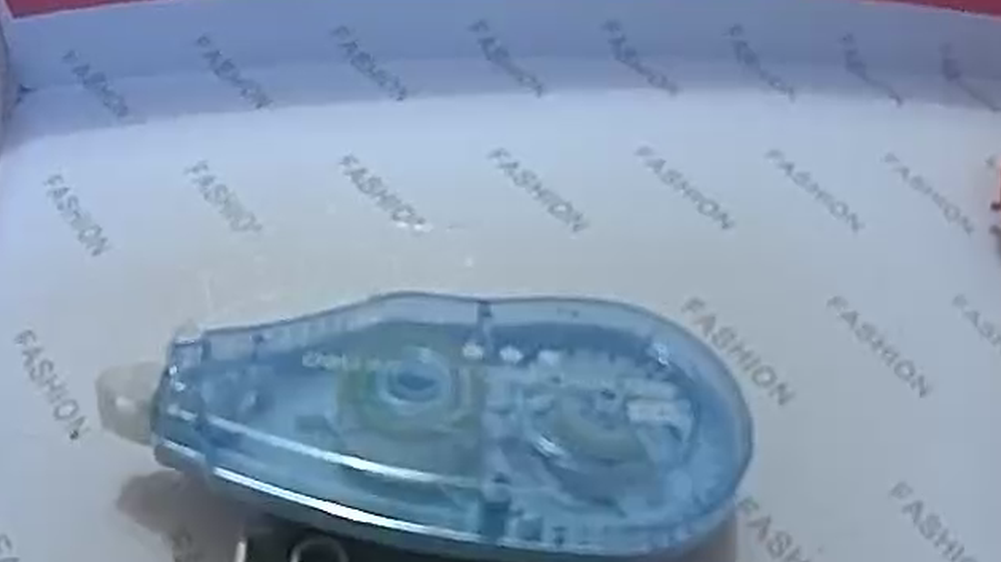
Input: Where in the image do you see a blue correction tape, and how far from the camera (in cm)?
Output: <457, 432>, 12.1 centimetres
